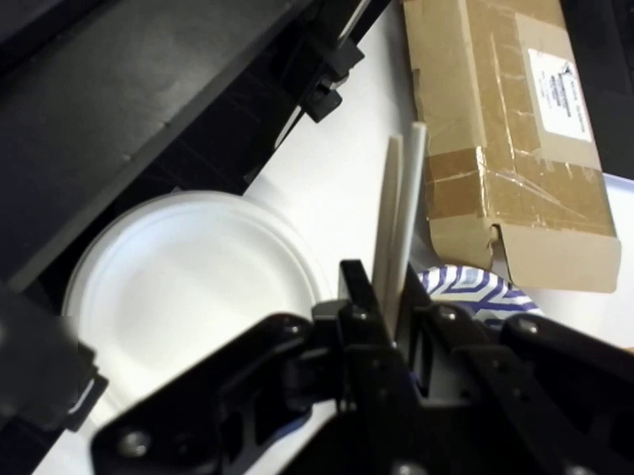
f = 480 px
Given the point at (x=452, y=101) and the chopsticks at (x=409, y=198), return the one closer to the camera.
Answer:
chopsticks at (x=409, y=198)
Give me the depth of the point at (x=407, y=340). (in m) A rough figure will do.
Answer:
0.14
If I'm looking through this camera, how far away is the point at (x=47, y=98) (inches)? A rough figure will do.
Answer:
5
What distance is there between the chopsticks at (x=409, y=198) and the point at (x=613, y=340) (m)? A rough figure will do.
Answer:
0.33
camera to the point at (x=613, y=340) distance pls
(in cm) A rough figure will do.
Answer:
39
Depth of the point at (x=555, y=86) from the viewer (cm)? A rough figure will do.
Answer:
40
